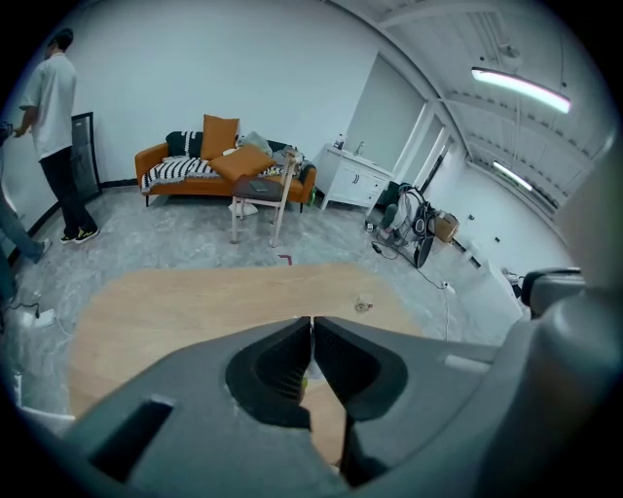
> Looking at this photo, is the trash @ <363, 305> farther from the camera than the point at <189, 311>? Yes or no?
Yes
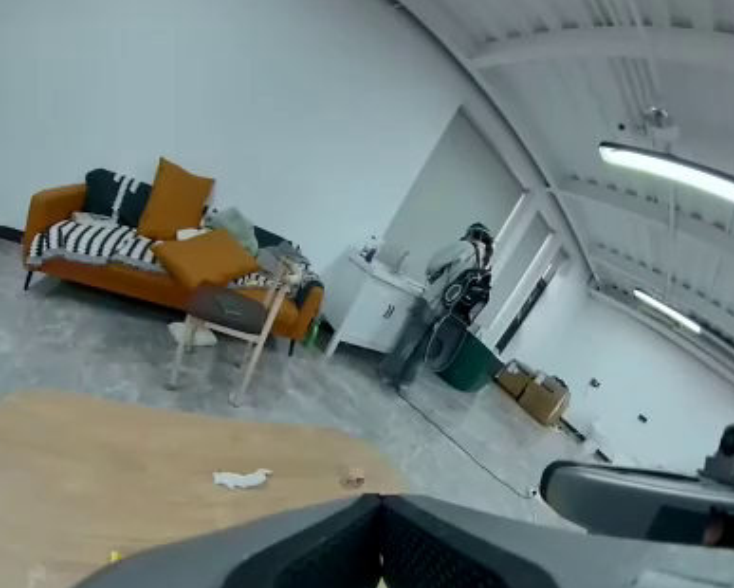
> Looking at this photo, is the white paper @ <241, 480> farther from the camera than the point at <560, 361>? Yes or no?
No
